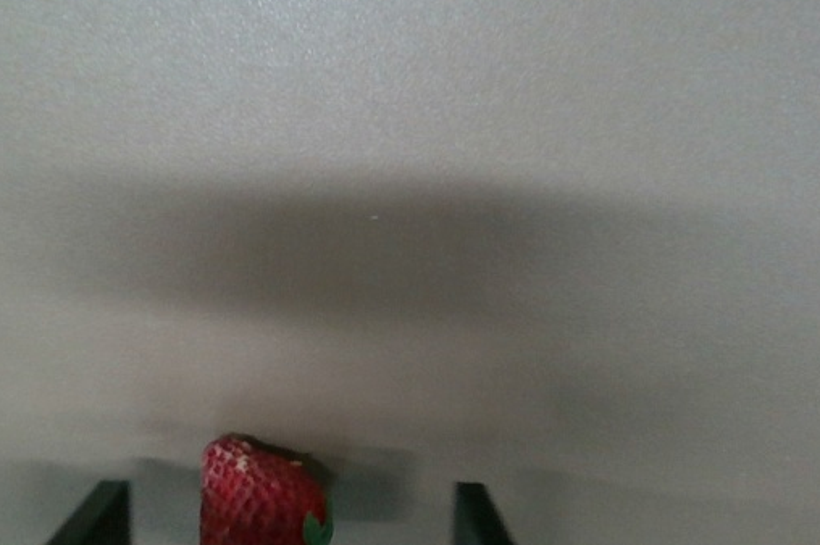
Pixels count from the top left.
the strawberry lateral displacement - left: 0.4 cm
distance from camera to the strawberry - 13.8 cm
